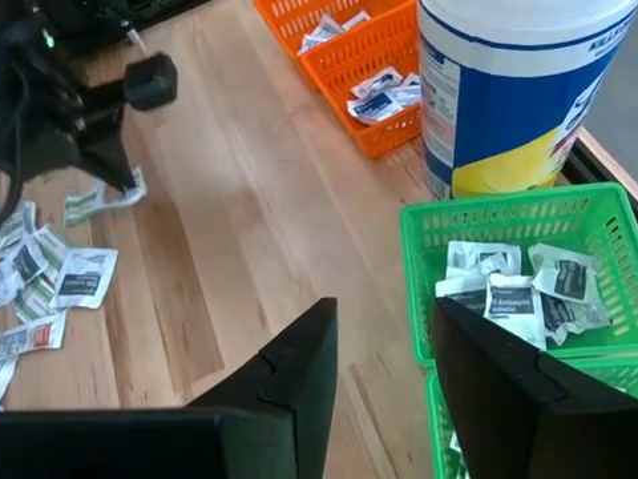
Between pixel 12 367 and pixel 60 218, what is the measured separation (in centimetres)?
14.4

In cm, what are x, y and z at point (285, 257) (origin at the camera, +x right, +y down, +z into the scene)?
(-2.8, 1.5, 37.2)

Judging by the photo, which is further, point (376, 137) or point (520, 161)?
point (376, 137)

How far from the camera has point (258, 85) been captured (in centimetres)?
46.9

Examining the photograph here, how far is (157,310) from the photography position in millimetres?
376

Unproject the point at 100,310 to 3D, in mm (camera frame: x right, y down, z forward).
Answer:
(-190, 62, 387)

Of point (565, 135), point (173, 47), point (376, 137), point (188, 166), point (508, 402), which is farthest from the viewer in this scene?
point (173, 47)

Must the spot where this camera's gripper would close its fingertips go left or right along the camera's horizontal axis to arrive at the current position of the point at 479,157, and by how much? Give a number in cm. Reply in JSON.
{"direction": "right", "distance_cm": 8.4}

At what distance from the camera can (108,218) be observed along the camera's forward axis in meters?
0.43

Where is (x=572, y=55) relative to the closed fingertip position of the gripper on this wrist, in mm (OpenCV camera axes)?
(98, -103, 80)

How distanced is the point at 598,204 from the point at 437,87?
0.15 m

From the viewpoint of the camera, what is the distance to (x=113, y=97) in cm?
33.9

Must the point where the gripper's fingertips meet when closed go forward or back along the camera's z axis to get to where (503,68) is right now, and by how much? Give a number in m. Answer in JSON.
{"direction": "forward", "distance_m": 0.092}

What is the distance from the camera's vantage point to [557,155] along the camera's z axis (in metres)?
0.27

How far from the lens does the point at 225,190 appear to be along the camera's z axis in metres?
0.42

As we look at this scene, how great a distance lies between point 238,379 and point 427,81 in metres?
0.23

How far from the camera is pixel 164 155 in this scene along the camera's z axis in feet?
1.49

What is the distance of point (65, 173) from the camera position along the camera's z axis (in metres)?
0.47

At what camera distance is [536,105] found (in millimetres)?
219

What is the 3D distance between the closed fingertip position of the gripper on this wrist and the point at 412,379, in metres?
0.22

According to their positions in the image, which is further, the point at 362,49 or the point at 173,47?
the point at 173,47

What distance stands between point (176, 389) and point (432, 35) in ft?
1.00

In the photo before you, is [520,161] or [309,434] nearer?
[309,434]

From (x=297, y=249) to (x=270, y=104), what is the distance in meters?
0.17

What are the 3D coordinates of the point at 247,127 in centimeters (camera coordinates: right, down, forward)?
(-7.2, -11.5, 44.6)

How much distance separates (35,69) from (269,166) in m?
0.19

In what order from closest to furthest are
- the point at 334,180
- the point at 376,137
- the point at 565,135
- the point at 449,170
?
the point at 565,135 → the point at 449,170 → the point at 376,137 → the point at 334,180
